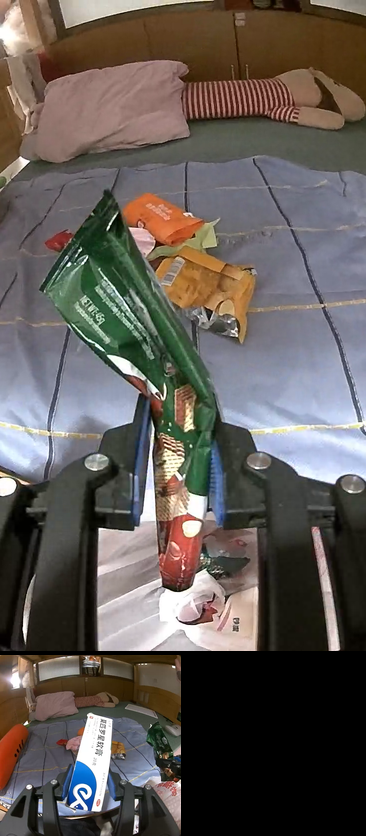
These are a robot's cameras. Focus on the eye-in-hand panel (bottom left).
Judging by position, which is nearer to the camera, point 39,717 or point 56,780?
point 56,780

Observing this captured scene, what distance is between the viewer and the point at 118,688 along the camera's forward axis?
131.5cm

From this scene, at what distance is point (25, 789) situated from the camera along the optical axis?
2.13 inches

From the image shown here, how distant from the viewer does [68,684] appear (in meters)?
1.10

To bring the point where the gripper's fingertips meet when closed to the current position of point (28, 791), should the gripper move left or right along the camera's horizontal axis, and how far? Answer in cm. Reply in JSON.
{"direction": "left", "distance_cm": 5.3}

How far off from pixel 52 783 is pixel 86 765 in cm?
4.2

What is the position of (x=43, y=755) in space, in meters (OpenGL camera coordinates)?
(-0.246, -0.053, -0.403)

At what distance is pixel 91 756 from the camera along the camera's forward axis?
0.330ft

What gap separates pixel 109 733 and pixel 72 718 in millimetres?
727

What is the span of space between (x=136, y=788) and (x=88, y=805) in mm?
54

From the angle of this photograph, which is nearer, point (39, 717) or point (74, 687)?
point (39, 717)

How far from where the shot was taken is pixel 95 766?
0.10m

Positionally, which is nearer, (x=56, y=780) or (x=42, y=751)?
(x=56, y=780)

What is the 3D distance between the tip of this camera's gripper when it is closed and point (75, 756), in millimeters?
277

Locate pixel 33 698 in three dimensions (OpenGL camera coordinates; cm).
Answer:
(-80.2, 67.1, -88.0)

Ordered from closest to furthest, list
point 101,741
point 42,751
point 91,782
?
point 91,782, point 101,741, point 42,751

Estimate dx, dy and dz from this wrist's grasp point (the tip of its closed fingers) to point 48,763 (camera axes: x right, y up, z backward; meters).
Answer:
(-0.194, -0.051, -0.232)

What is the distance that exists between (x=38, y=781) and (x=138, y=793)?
1.173 feet

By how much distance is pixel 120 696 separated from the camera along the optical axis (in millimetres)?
1420

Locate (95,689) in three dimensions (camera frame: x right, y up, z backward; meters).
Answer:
(0.096, 0.969, -1.258)

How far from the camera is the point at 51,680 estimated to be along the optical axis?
38.97 inches

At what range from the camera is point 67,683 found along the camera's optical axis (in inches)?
42.56

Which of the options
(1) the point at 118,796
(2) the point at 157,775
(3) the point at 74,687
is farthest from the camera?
(3) the point at 74,687

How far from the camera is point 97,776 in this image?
9.2 cm

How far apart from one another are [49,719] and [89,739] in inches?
33.81

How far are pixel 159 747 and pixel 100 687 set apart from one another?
4.977 feet

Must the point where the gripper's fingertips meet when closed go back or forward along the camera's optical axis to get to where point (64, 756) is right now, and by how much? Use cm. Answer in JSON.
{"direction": "forward", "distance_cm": 26.8}
